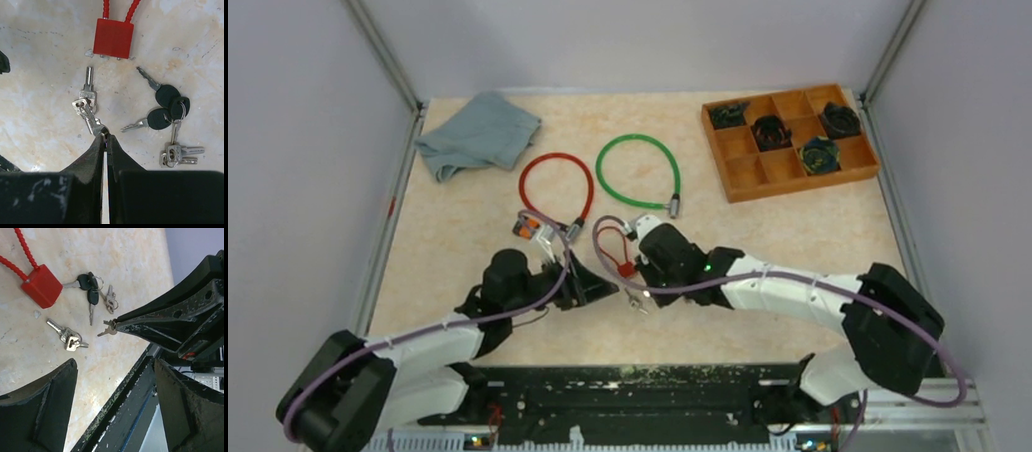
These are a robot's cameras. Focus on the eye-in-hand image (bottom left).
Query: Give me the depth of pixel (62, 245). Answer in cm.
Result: Approximately 22.7 centimeters.
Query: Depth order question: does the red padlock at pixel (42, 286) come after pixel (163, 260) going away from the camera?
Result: No.
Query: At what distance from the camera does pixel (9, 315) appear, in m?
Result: Approximately 0.169 meters.
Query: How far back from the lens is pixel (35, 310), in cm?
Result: Approximately 19.1 centimeters.
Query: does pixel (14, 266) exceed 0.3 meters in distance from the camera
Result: No.
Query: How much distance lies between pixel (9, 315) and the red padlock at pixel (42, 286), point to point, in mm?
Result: Approximately 41 millimeters.
